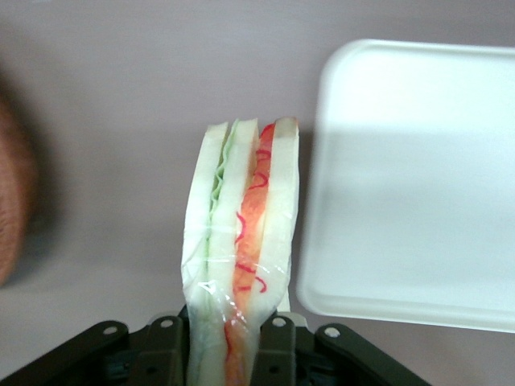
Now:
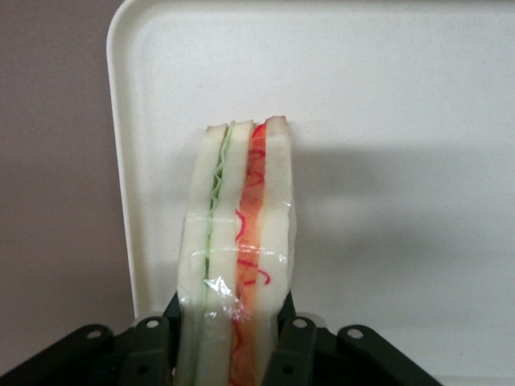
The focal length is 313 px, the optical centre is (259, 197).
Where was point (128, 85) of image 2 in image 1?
[326, 99]
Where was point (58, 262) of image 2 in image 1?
hidden
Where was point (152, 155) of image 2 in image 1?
[332, 147]
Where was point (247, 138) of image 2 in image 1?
moved
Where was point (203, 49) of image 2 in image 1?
[384, 78]
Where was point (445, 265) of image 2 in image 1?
out of view
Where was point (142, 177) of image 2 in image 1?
[322, 161]
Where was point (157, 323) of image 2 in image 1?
on the gripper
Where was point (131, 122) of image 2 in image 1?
[323, 124]
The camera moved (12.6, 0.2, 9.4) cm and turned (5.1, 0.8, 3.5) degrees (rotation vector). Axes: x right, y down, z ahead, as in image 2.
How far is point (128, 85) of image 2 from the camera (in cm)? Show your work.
Same point in image 1: (326, 99)
Lens distortion: small
Corrected for the turn = (326, 99) rotated by (-5.1, -0.8, -3.5) degrees = (315, 125)
Disparity in x = 315 - 128 = 187 px
Pixels from centre = 315 - 259 = 56 px
Depth = (focal length · move right - pixels from centre · move ahead) / disparity = (313 · 12.6 - 56 · 9.4) / 187 = (3943.8 - 526.4) / 187 = 3417.4 / 187 = 18.3 cm
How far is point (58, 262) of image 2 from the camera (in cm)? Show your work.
Same point in image 1: hidden, so can't triangulate
Estimated depth ≈ 21.7 cm
